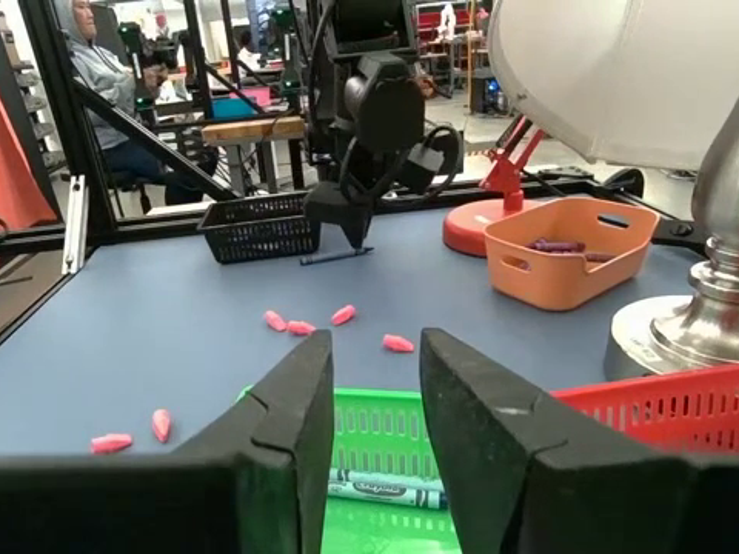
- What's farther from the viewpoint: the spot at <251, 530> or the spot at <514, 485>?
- Seen from the camera, of the spot at <251, 530> and the spot at <514, 485> the further one is the spot at <514, 485>.
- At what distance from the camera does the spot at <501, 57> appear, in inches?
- From the viewpoint of this photo, the spot at <501, 57> is 13.2 inches away.
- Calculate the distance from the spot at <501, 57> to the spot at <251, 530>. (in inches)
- The distance of the spot at <501, 57> from the spot at <251, 530> is about 13.9 inches.
